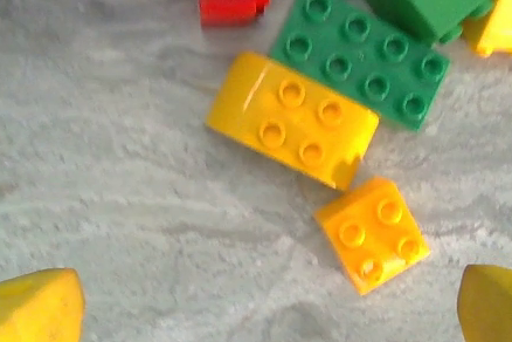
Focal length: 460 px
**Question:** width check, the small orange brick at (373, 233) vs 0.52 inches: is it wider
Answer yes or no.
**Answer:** Yes.

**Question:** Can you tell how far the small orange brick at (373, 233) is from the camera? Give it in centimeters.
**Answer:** 17.0 centimeters.

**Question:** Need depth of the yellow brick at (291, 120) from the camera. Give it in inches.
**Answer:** 6.6 inches.

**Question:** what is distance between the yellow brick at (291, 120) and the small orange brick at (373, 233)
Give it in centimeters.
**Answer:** 5.2 centimeters.

